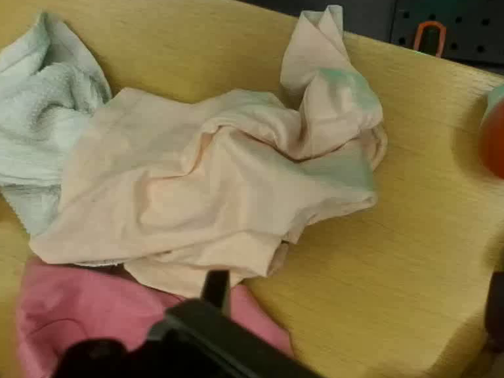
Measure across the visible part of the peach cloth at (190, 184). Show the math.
True span ≈ 31.6 cm
Edges: (32, 252), (380, 103)
Apparent span = √((380 − 32)² + (252 − 103)²) = 379 px
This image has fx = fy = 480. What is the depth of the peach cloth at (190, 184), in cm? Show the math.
Distance from the camera = focal length × true span ÷ apparent span = 480 × 31.6 ÷ 379 = 40.0 cm
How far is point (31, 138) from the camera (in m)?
0.42
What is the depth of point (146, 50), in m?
0.43
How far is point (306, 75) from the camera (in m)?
0.39
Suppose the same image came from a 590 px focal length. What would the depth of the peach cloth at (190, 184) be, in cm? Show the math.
Distance from the camera = focal length × true span ÷ apparent span = 590 × 31.6 ÷ 379 = 49.2 cm
